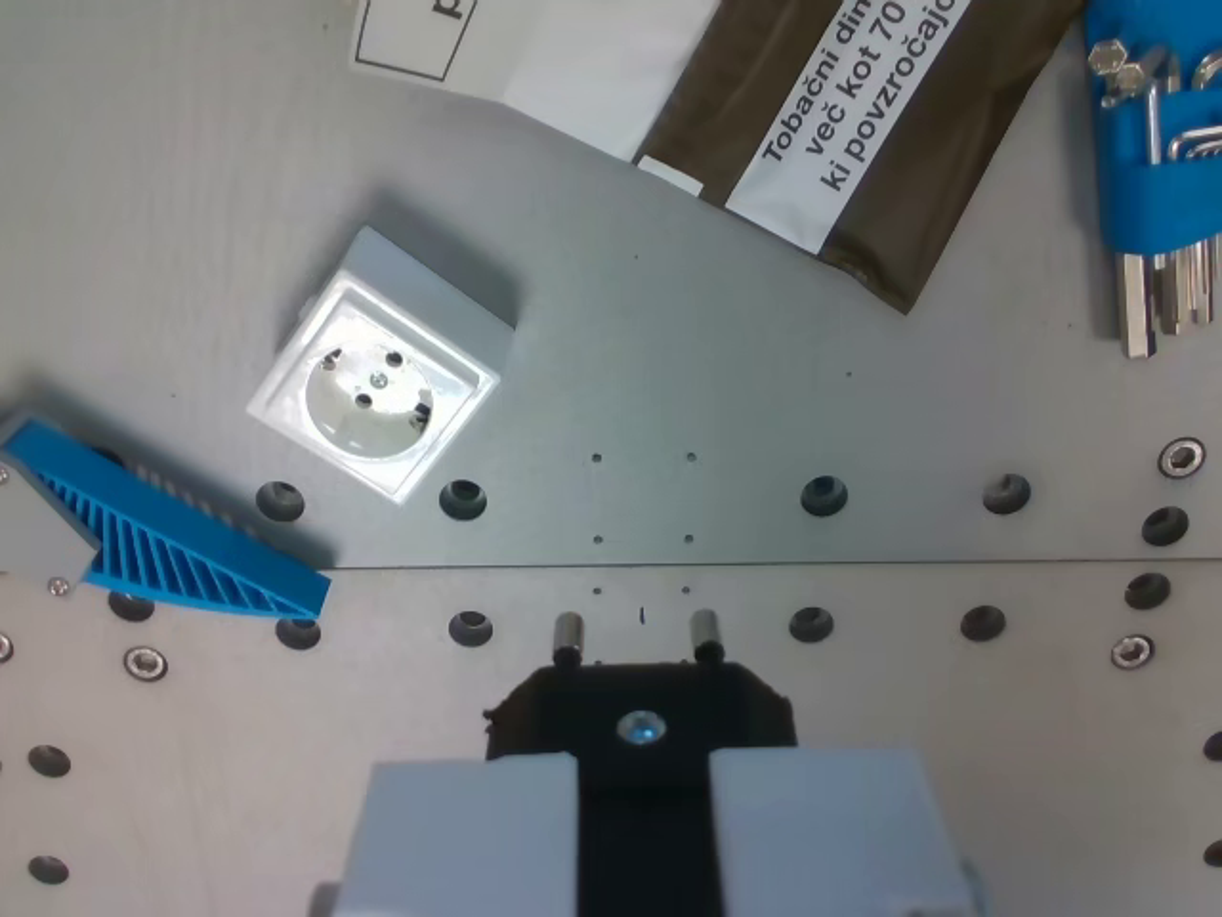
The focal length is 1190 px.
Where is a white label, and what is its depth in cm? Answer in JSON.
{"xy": [852, 100], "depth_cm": 36.8}
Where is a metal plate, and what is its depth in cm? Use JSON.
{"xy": [764, 383], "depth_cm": 42.6}
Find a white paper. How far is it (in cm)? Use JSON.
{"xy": [526, 48], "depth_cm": 35.5}
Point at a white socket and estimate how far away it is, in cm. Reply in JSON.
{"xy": [382, 390], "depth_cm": 39.1}
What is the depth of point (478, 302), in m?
0.410
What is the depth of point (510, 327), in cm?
41.4
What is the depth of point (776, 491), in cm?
44.6
